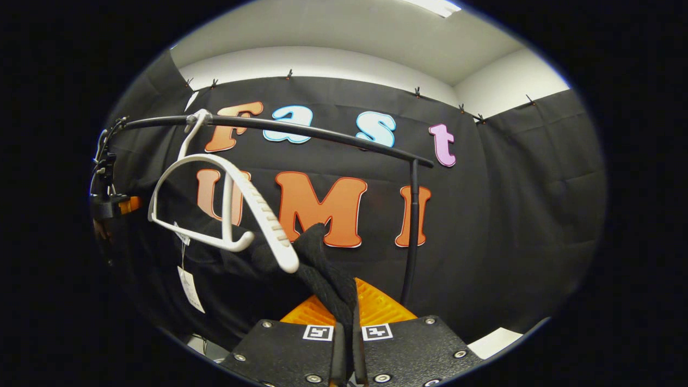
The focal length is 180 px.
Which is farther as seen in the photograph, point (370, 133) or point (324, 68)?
point (324, 68)

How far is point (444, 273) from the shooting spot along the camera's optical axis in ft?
2.305

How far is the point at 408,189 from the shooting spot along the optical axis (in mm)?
738

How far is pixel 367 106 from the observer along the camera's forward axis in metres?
0.789

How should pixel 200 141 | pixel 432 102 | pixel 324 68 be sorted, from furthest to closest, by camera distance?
pixel 324 68 > pixel 432 102 > pixel 200 141

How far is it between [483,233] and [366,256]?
2.435 feet

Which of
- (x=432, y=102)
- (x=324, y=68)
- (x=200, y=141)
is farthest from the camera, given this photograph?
(x=324, y=68)

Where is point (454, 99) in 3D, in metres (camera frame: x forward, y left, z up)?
(1.510, -1.349, 1.307)

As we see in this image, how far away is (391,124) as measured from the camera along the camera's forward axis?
781 mm

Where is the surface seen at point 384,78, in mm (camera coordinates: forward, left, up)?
(1351, -398, 1305)

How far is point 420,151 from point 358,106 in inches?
15.82

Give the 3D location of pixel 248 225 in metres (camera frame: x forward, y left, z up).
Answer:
(0.632, 0.395, -0.149)

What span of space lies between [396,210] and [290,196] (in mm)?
444

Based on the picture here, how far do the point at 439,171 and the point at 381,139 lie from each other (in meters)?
0.346

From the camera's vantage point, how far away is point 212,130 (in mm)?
655

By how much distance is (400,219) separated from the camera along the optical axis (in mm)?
713

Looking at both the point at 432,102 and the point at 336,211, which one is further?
the point at 432,102

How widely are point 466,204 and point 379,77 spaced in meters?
1.524

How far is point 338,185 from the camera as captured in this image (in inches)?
27.65

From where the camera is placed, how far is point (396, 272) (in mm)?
674

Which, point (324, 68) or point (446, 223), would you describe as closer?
point (446, 223)

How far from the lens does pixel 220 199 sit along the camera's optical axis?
63.3 cm

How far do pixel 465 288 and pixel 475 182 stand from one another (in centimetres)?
72.9
